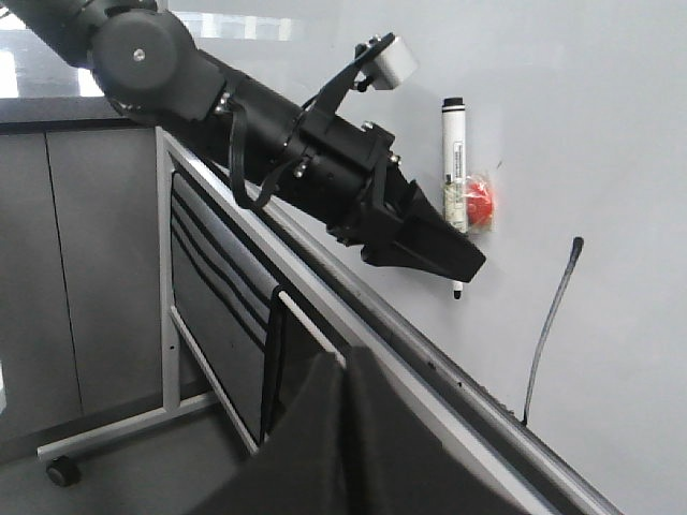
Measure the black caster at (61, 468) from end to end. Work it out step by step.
Actual size ≈ 6.4 cm
Edges: (57, 459), (70, 485)
Size in the image = √((70 − 57)² + (485 − 459)²) = 29 px
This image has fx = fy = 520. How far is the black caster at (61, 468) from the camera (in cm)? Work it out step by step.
Distance from the camera = focal length × actual size / size in the image = 520 × 6.4 / 29 = 114.8 cm
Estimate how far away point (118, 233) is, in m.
1.010
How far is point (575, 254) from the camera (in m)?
0.306
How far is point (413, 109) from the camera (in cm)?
39.5
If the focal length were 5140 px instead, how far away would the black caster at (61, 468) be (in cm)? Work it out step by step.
Distance from the camera = focal length × actual size / size in the image = 5140 × 6.4 / 29 = 1134.3 cm
